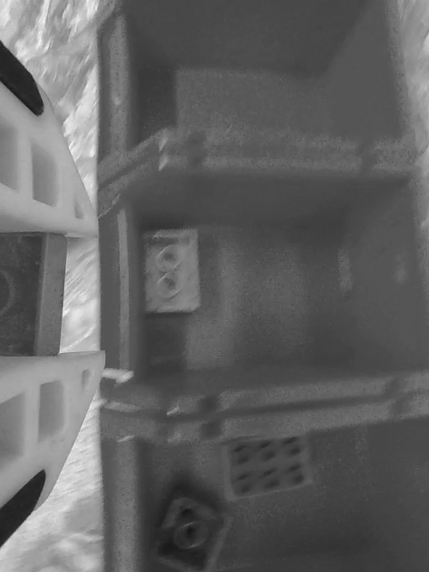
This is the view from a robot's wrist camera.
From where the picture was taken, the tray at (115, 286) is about 18.7cm away.
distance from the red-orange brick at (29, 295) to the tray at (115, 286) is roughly 11.3cm
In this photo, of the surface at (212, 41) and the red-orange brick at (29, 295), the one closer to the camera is the red-orange brick at (29, 295).
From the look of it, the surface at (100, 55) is 21.4cm from the camera.
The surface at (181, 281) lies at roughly 21.2cm from the camera.
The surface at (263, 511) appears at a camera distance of 21.6cm.
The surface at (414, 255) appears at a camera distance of 17.9cm.
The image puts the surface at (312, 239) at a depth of 25.0cm.
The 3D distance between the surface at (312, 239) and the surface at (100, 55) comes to 18.2cm.
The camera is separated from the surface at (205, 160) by 16.7cm.
